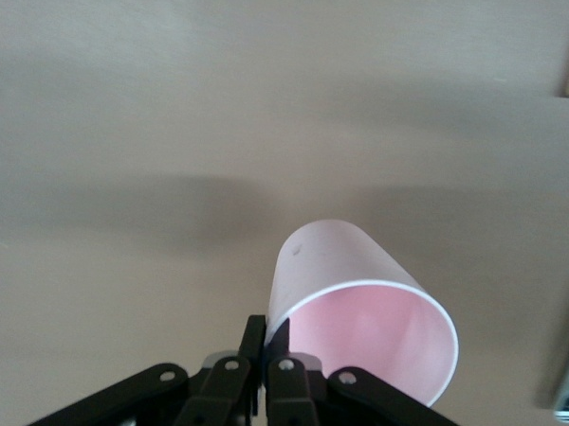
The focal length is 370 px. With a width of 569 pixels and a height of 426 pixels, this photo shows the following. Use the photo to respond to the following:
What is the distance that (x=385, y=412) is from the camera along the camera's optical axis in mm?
96

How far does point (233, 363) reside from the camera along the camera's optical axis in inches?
4.77

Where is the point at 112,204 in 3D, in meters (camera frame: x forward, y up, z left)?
(0.318, 0.008, 0.148)

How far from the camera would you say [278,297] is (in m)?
0.15

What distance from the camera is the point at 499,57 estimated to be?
0.27 metres

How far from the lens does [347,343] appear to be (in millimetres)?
197

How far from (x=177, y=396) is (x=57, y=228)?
27.9 centimetres

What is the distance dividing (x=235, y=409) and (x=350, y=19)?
26.1cm

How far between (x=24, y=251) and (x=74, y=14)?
21.0 cm

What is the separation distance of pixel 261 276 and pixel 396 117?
0.608 feet

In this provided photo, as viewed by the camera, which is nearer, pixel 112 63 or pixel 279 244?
pixel 112 63

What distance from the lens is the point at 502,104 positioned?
0.29m

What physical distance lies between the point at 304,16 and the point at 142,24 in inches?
4.61

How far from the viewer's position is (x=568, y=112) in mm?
289

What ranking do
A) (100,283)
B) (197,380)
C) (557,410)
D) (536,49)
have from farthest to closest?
(557,410) → (100,283) → (536,49) → (197,380)

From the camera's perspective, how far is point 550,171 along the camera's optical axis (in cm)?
30.8

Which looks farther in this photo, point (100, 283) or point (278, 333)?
point (100, 283)

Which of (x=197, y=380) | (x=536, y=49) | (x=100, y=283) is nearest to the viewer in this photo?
(x=197, y=380)

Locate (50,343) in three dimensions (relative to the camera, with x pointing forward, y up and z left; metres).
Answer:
(0.378, -0.133, 0.239)

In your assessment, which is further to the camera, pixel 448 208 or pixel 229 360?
pixel 448 208

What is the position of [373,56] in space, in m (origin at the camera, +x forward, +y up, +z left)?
(0.273, 0.118, -0.066)

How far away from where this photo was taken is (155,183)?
0.31 meters

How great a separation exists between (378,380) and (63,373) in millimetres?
405
